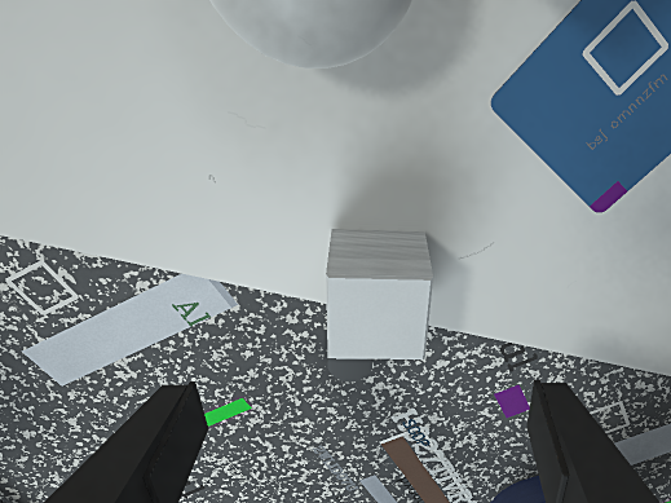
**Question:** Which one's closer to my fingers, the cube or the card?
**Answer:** The cube.

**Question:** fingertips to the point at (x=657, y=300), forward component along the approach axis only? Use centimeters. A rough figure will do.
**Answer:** About 7 cm.

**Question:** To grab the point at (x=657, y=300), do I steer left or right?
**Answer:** Right.

